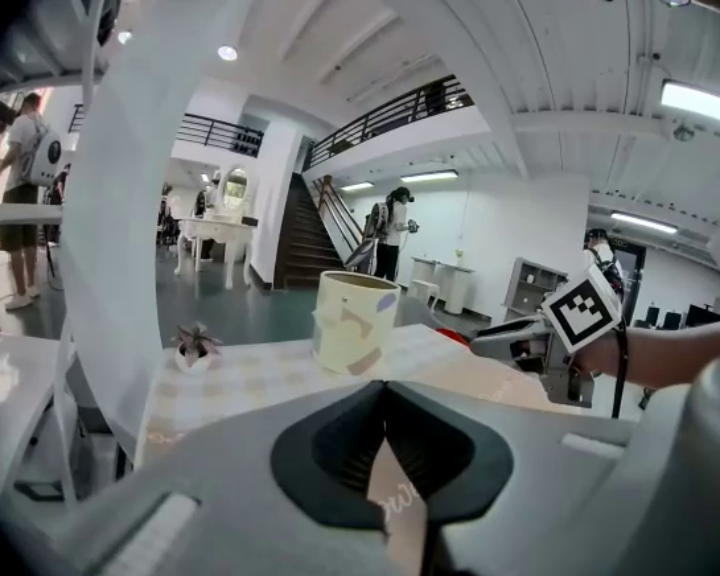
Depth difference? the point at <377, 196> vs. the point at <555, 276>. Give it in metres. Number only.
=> 2.53
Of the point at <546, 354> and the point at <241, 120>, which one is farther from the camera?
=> point at <241, 120>
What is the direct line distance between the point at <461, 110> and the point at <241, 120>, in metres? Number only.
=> 5.35
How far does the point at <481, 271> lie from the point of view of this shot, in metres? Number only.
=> 2.78
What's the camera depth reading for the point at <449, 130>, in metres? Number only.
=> 1.95
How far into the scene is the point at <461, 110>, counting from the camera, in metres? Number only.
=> 1.76
